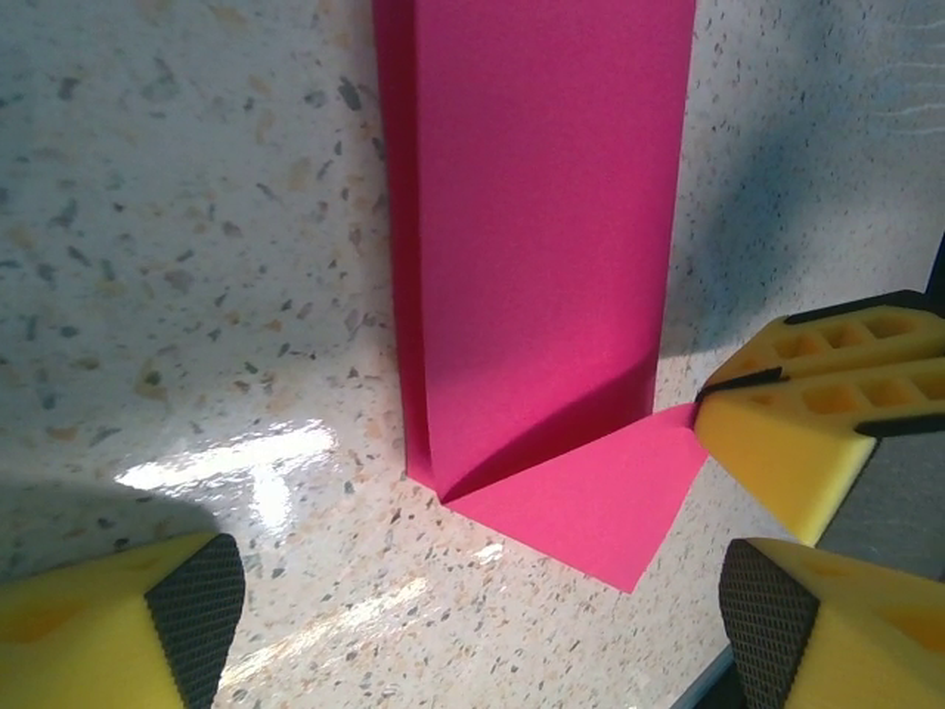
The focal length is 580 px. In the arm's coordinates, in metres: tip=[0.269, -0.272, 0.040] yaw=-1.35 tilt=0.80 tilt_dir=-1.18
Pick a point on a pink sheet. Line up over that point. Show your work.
Pink sheet: pixel (533, 114)
Spot straight below the gripper: (371, 490)
Error right in the picture ≈ 0.037 m
Error up in the picture ≈ 0.070 m
Picture right, in the arm's axes = (cos(yaw), sin(yaw)) = (cos(-1.35), sin(-1.35)) = (0.219, -0.976)
Picture up, in the arm's axes = (-sin(yaw), cos(yaw)) = (0.976, 0.219)
Move = error right · picture right + error up · picture up = 0.037 · (0.219, -0.976) + 0.070 · (0.976, 0.219) = (0.076, -0.021) m
Target = tip + move = (0.269, -0.272) + (0.076, -0.021) = (0.345, -0.293) m
Distance to move = √(0.076² + (-0.021)²) = 0.079 m
Lined up to begin with (within 0.02 m)? 0.079 ≥ 0.02, so no
